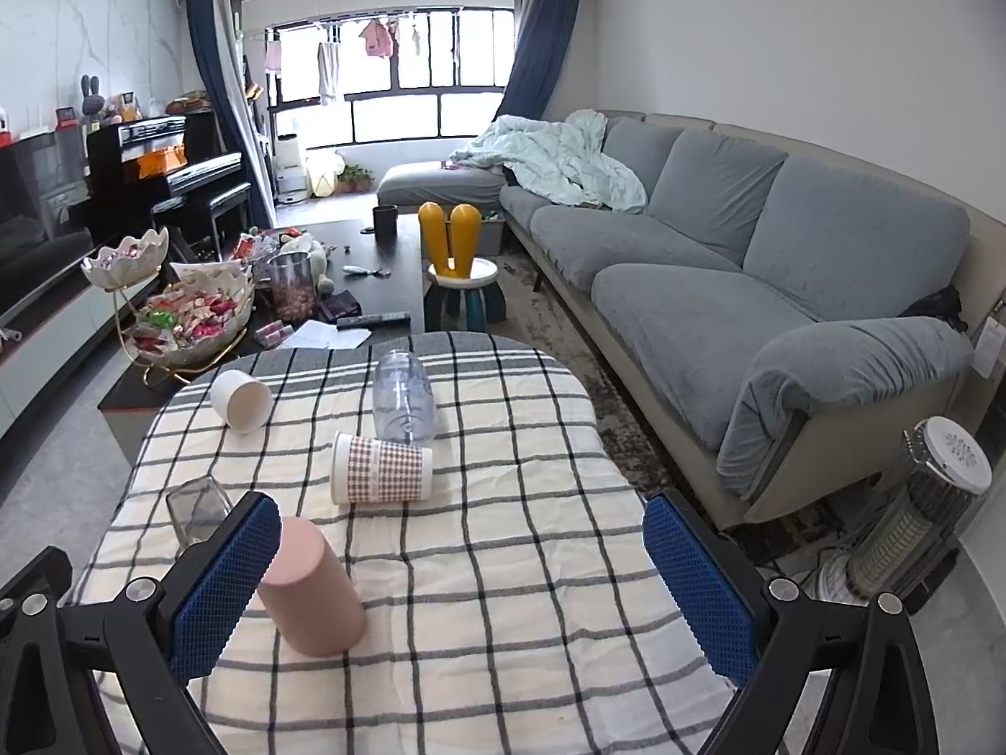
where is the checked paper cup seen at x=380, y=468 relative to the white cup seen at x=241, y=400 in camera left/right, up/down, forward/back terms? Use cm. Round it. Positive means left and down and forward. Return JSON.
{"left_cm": -19, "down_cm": 5, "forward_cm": -9}
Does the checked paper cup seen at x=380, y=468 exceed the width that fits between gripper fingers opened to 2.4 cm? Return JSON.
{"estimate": true}
